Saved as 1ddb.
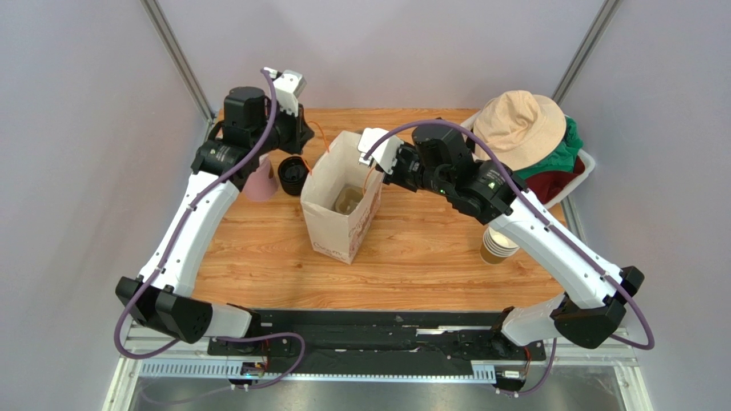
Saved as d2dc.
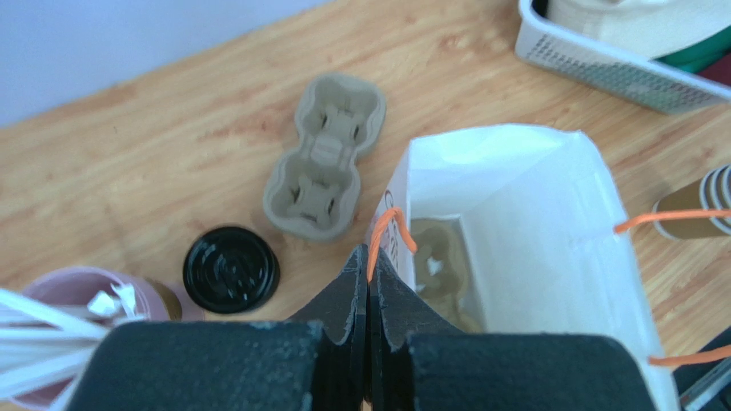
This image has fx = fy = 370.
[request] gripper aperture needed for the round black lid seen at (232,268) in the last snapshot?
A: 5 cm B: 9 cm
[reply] B
